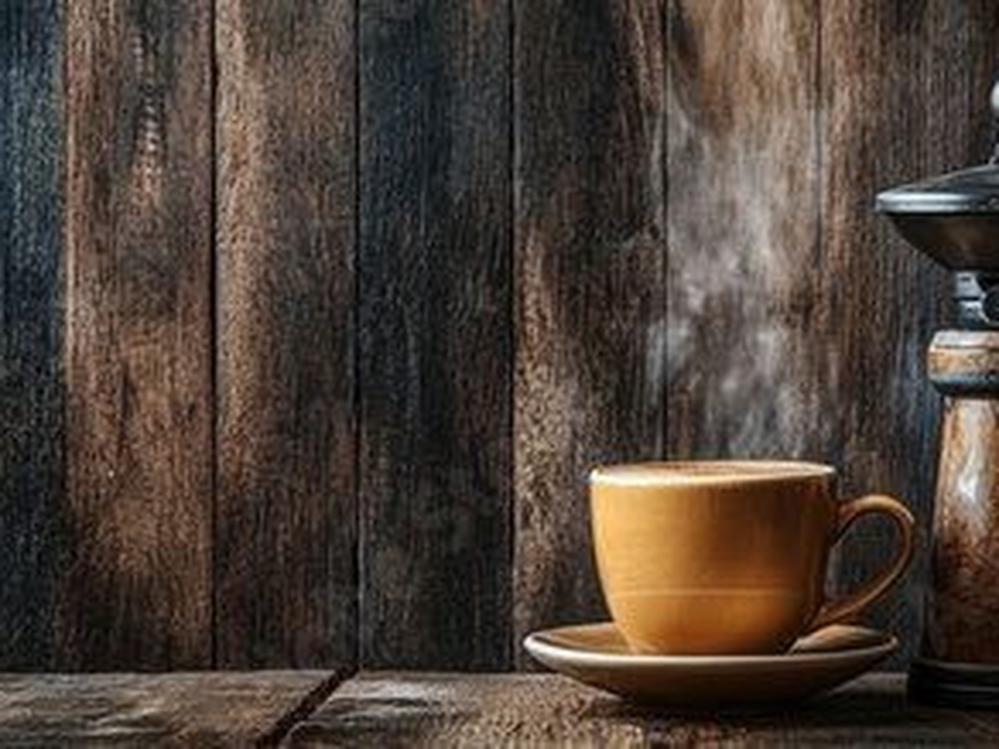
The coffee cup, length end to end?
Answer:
0.4 feet
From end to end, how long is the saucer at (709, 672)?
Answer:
0.5 feet
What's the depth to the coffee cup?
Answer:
5.2 feet
